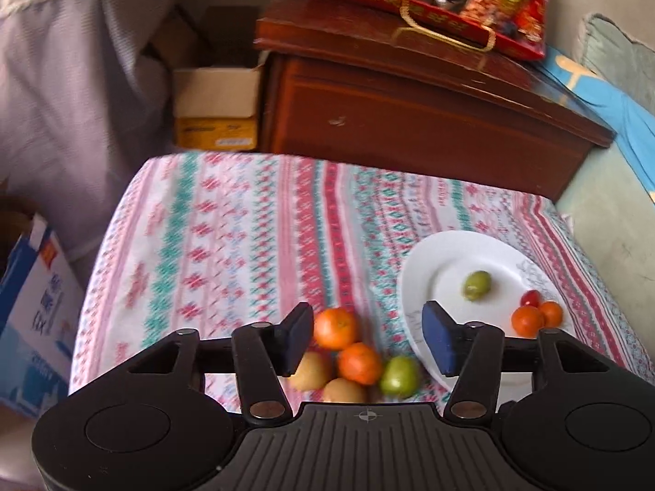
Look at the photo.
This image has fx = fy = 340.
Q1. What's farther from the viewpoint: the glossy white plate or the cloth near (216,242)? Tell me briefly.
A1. The glossy white plate is farther.

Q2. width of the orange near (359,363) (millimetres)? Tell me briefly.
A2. Around 32 mm, I'd say.

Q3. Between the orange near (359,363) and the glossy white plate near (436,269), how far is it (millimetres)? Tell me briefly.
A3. They're about 137 mm apart.

